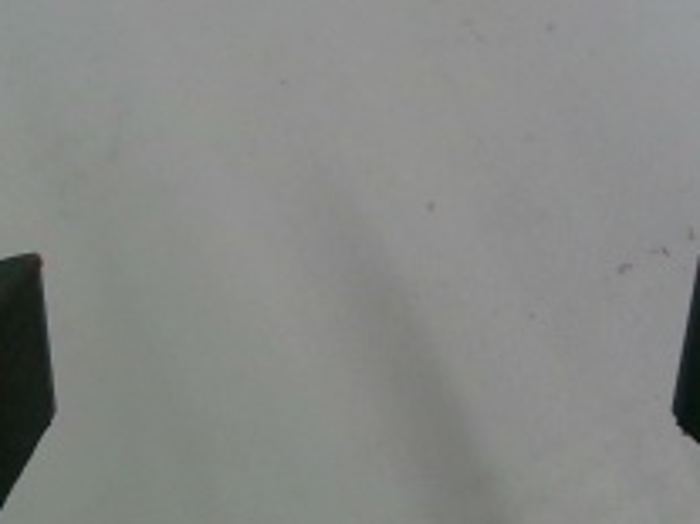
range to pixel (563, 393): 0.214m
estimated depth of pixel (603, 508): 0.210m
depth to pixel (596, 275): 0.216m
camera-to-pixel (535, 390) distance: 0.214m
pixel (251, 123) distance from lens: 0.225m
